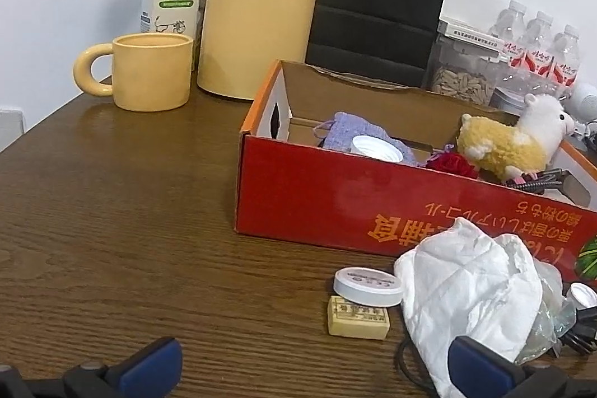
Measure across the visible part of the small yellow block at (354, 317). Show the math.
True size ≈ 3.3 cm
Opposite edges: (328, 314), (389, 322)
Size in the image = √((389 - 328)² + (322 - 314)²) = 62 px
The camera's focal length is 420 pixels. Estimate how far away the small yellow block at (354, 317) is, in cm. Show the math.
Depth = focal length · true size / size in the image = 420 · 3.3 / 62 = 22.4 cm
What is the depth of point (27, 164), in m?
0.303
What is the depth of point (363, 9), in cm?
56.0
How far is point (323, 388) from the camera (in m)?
0.191
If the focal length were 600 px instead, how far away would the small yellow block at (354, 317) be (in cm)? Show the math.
Depth = focal length · true size / size in the image = 600 · 3.3 / 62 = 31.9 cm
